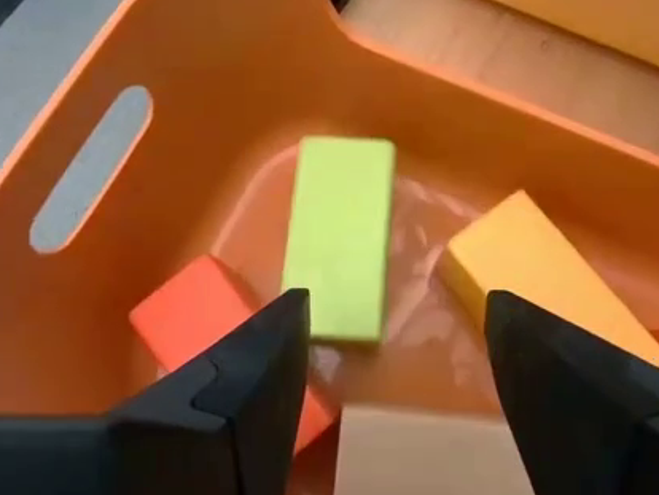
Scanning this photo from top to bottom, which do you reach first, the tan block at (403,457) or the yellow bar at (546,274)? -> the yellow bar
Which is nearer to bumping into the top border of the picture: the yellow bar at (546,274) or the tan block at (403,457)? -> the yellow bar
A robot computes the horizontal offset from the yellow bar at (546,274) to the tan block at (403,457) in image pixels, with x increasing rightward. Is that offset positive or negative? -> negative
